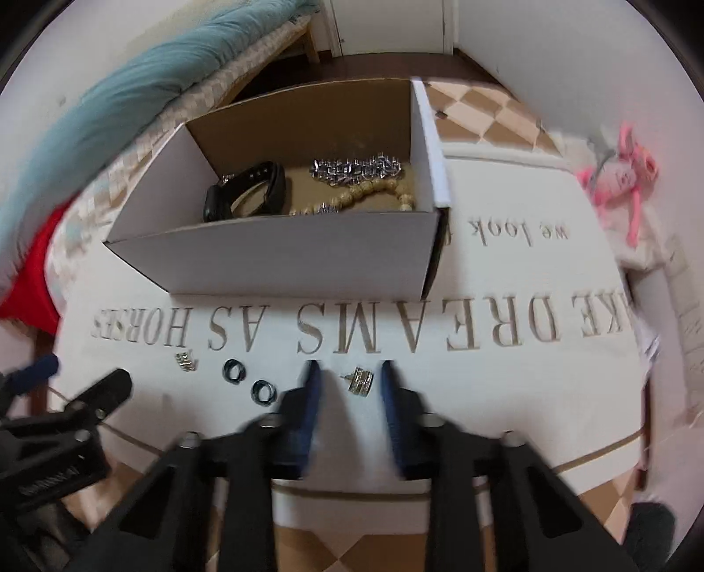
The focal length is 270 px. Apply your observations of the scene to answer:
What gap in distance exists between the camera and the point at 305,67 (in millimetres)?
1408

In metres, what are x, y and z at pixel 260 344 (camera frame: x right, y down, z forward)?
(-0.050, 0.025, 0.146)

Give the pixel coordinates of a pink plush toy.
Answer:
(625, 176)

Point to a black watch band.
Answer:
[247, 194]

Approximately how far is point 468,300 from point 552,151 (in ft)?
0.682

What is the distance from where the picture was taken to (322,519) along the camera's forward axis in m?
0.103

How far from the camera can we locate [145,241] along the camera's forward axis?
104 mm

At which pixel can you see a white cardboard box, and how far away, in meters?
(282,260), 0.116 meters

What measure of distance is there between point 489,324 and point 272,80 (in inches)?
80.56

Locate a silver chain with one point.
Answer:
(357,170)

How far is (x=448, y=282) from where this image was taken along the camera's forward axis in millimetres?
145

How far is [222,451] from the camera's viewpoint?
6.7cm

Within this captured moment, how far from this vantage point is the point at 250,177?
18.7 centimetres

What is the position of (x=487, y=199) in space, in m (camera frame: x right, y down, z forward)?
(0.098, -0.071, 0.166)

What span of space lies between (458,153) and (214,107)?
1.912 ft

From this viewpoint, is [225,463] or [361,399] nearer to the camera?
[225,463]

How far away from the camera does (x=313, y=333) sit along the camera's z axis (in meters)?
0.144

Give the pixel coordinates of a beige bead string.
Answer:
(374,194)

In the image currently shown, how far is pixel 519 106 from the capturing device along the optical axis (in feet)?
0.724

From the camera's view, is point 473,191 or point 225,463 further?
point 473,191

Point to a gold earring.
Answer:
(362, 381)
